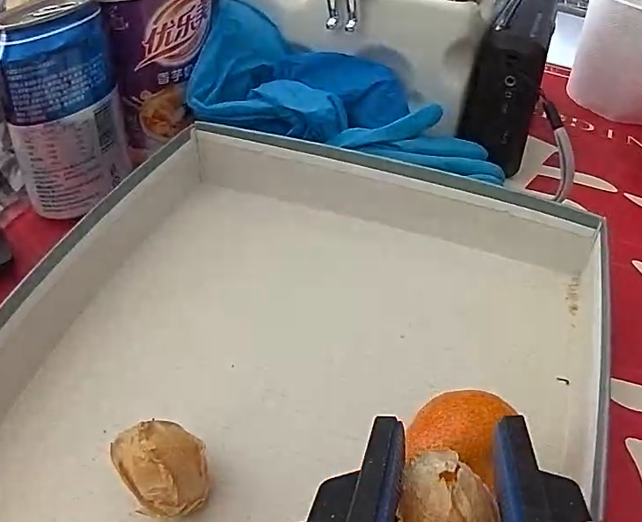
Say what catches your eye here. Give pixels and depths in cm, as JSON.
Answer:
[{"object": "orange", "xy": [464, 429], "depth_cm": 13.9}, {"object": "box", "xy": [596, 314], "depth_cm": 17.8}]

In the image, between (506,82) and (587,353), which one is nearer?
(587,353)

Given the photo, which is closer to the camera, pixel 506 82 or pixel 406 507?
pixel 406 507

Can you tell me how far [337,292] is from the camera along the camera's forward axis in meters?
0.23

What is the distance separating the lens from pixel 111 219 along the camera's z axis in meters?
0.23

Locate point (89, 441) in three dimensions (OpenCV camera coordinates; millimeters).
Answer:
(-86, 61, 174)

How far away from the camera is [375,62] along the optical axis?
0.28 meters

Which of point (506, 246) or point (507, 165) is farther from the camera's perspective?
point (507, 165)

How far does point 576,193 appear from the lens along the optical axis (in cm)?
29.6

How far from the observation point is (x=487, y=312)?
21.8 cm

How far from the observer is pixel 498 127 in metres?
0.28

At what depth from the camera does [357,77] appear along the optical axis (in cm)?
28.3

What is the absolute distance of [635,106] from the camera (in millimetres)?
367

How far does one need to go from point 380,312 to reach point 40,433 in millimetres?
144

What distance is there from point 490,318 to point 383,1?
0.17 metres

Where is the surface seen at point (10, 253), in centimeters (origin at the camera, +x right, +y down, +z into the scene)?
(-16.0, -0.6, 24.4)

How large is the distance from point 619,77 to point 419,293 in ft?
0.93

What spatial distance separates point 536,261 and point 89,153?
0.747 ft
